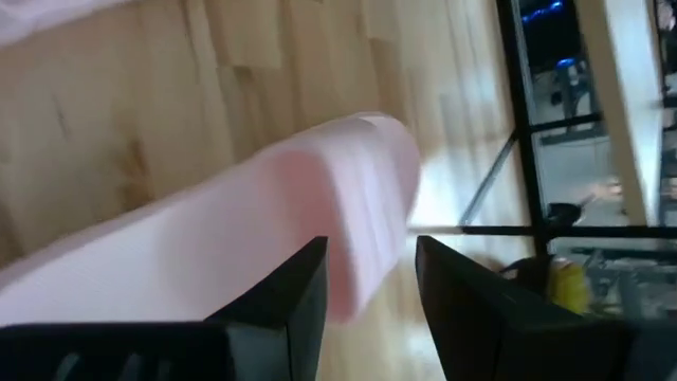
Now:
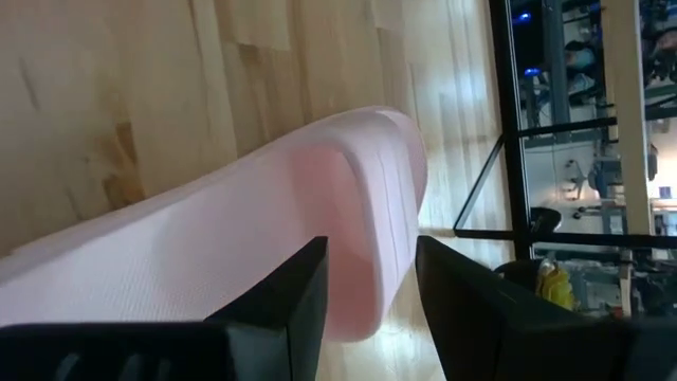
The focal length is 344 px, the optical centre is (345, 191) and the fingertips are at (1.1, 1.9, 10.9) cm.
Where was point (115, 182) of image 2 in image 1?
[128, 189]
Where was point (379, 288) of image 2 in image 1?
[354, 285]
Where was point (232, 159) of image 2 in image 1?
[223, 168]
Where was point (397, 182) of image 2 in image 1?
[376, 186]
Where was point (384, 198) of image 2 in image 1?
[360, 202]
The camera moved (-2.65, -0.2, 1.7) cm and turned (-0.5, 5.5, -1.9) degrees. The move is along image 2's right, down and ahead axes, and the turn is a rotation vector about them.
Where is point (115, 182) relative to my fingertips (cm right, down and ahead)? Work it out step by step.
Match in image 1: (128, 189)
Lens distortion: small
With the camera's turn undone = (128, 189) rotated by (0.5, -5.5, 1.9) degrees = (79, 177)
Disparity in x = 79 − 115 = -36 px
Pixels from centre = 79 − 345 = -266 px
Depth = (focal length × move right − pixels from centre × move ahead) / disparity = (344 × (-2.65) − (-266) × 1.7) / (-36) = (-911.6 − (-452.2)) / (-36) = -459.4 / (-36) = 12.8 cm
Right of the camera = (x − centre x) × depth / focal length = (115 − 345) × 12.8 / 344 = -8.6 cm
Down from the camera = (y − centre y) × depth / focal length = (182 − 191) × 12.8 / 344 = -0.3 cm
From the fingertips = (right, down, depth) − fingertips = (-8.6, -0.3, 12.8) − (1.1, 1.9, 10.9) = (-9.7, -2.2, 1.9) cm
Would the fingertips close on that exact spot? no
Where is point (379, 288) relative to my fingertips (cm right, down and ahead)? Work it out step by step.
Match in image 1: (354, 285)
Lens distortion: small
With the camera's turn undone = (354, 285) rotated by (0.5, -5.5, 1.9) degrees = (318, 282)
Disparity in x = 318 − 379 = -61 px
Pixels from centre = 318 − 345 = -27 px
Depth = (focal length × move right − pixels from centre × move ahead) / disparity = (344 × (-2.65) − (-27) × 1.7) / (-61) = (-911.6 − (-45.9)) / (-61) = -865.7 / (-61) = 14.2 cm
Right of the camera = (x − centre x) × depth / focal length = (379 − 345) × 14.2 / 344 = 1.4 cm
Down from the camera = (y − centre y) × depth / focal length = (288 − 191) × 14.2 / 344 = 4.0 cm
From the fingertips = (right, down, depth) − fingertips = (1.4, 4.0, 14.2) − (1.1, 1.9, 10.9) = (0.3, 2.1, 3.3) cm
Would the fingertips close on that exact spot? no
